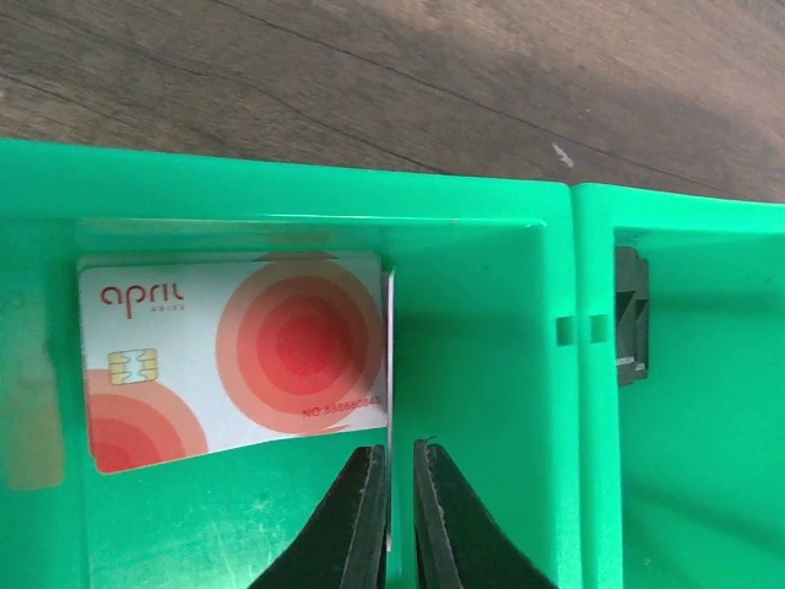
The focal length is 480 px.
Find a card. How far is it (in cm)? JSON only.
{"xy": [214, 356], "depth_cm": 13.6}
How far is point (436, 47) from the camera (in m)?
0.188
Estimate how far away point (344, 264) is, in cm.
15.5
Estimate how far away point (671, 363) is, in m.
0.209
